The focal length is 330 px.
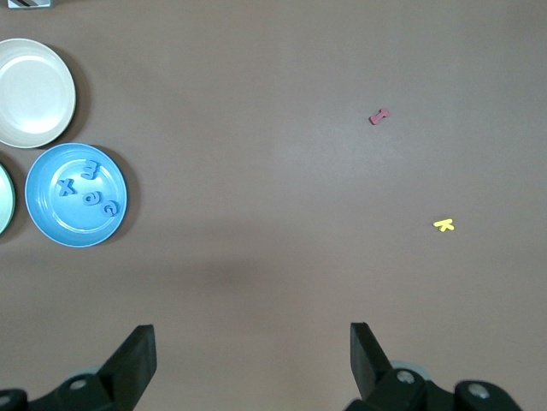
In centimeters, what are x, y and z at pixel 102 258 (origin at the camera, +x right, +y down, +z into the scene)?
(-34.5, 10.3, 65.9)

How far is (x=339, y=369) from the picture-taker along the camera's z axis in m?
0.656

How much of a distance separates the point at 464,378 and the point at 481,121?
19.61 inches

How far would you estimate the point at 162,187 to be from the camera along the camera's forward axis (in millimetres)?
640

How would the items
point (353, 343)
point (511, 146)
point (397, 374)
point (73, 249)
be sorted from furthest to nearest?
point (73, 249), point (511, 146), point (353, 343), point (397, 374)

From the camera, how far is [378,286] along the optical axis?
63.8cm

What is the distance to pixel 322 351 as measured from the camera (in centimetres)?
65.5

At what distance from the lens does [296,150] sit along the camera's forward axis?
0.622m

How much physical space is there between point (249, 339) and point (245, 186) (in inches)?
12.02

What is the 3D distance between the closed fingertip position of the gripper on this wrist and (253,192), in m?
0.478

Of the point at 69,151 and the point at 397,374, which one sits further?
the point at 69,151

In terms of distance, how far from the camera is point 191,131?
628 millimetres

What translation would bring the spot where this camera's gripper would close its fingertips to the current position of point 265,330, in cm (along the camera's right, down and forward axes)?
(-0.9, 18.5, 49.3)

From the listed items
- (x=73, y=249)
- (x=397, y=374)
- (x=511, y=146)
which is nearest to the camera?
(x=397, y=374)

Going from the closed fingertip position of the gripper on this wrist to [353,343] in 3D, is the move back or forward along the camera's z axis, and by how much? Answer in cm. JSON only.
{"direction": "back", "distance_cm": 2.3}

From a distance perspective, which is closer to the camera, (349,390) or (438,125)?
(438,125)

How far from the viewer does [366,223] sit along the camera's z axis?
628 mm

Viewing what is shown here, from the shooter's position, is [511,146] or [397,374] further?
[511,146]

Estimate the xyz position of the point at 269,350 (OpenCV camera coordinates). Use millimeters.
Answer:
(-11, 287, 660)

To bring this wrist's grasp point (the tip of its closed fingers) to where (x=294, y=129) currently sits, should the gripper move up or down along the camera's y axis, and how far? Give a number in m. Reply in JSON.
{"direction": "up", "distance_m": 0.204}

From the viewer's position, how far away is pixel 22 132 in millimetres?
638

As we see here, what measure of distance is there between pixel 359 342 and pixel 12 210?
2.451 feet

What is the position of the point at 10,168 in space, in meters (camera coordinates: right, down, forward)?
(-0.527, -0.077, 0.652)

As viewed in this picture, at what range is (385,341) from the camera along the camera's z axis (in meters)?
0.647

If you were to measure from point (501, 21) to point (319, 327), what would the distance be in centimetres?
65.2

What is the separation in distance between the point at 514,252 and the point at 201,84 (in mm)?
671

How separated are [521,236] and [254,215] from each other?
1.661ft
